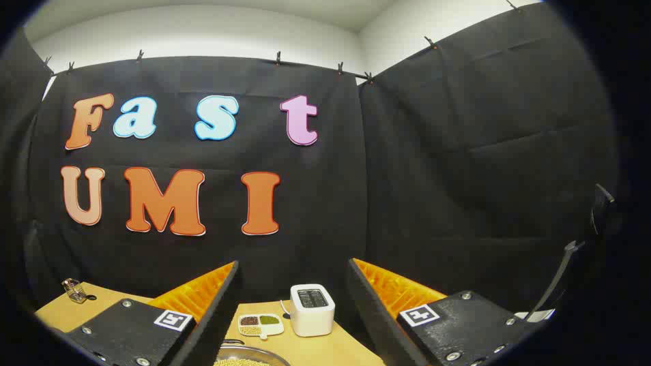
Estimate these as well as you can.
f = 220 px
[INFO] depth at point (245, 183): 0.875 meters
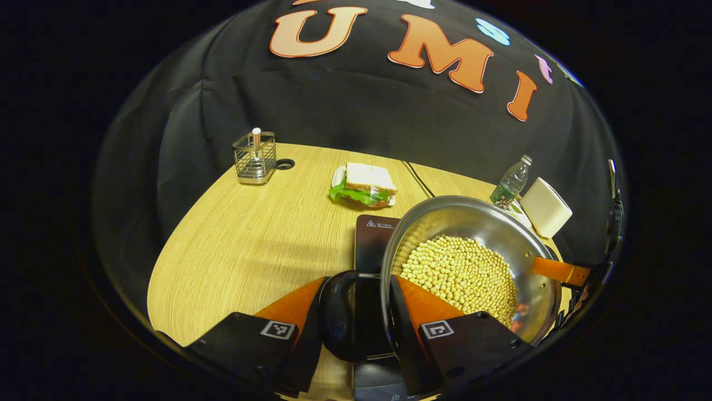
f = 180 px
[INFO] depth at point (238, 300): 0.169 meters
